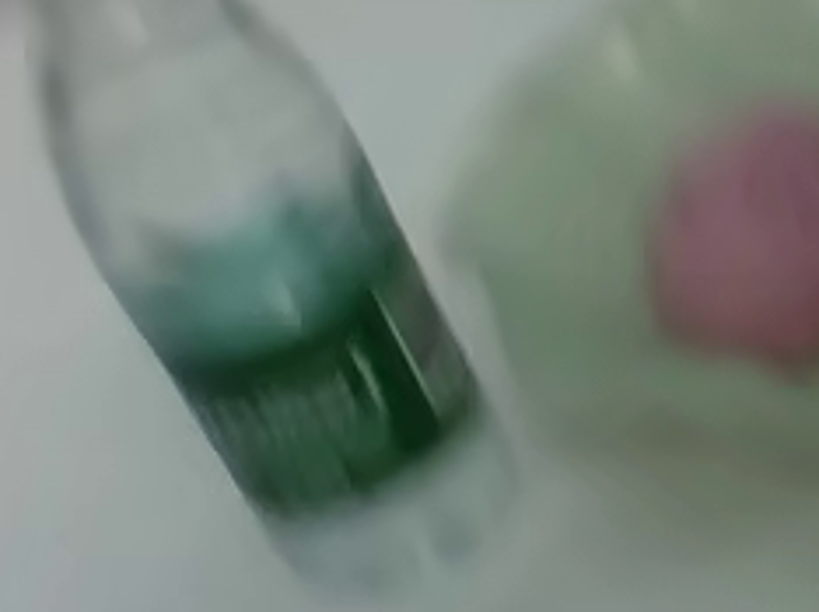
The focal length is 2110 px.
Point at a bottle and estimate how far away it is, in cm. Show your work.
Pixel: (253, 281)
Edge pixels: (103, 273), (351, 135)
Apparent span = sqrt((351 - 103)^2 + (273 - 135)^2) = 284 px
True span ≈ 5.7 cm
Distance = focal length * true span / apparent span = 2110 * 5.7 / 284 = 42.3 cm
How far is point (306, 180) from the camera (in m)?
0.419
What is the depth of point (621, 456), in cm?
49.0
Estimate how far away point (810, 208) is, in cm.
46.7
